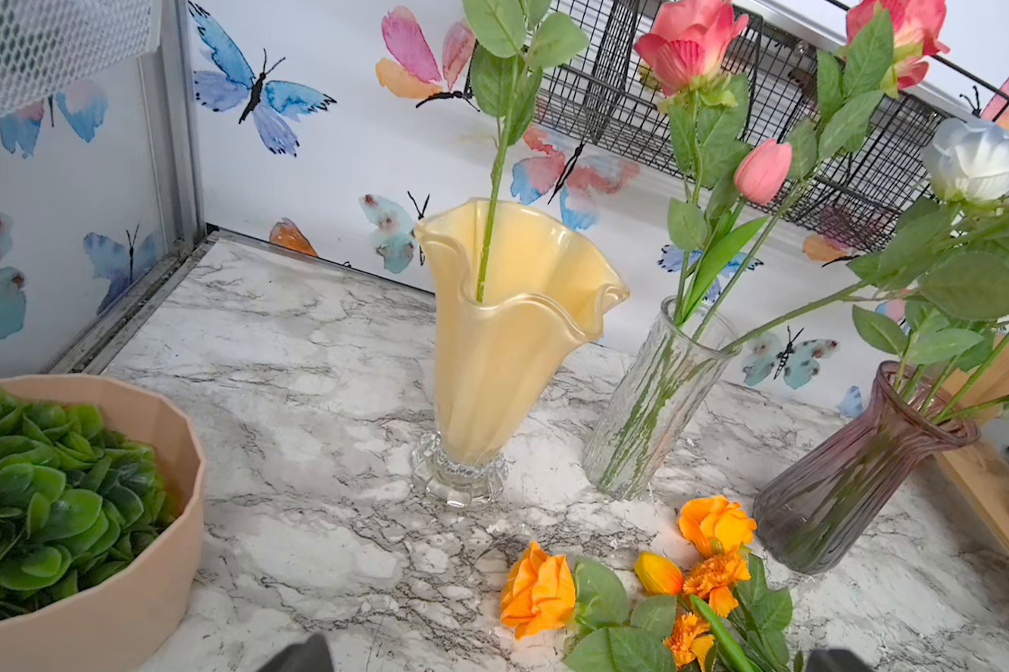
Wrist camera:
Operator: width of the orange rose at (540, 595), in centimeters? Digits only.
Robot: 5.5
